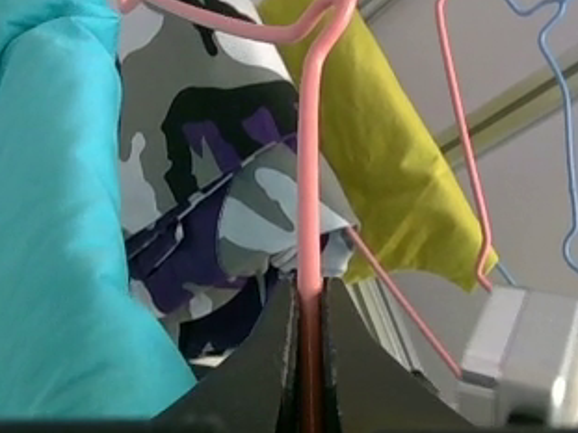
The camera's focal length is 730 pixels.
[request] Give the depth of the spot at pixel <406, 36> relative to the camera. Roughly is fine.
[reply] 95 centimetres
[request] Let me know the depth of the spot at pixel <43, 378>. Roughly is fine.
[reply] 21 centimetres
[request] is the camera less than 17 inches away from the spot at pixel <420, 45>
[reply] No
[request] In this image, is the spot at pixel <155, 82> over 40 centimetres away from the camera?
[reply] Yes
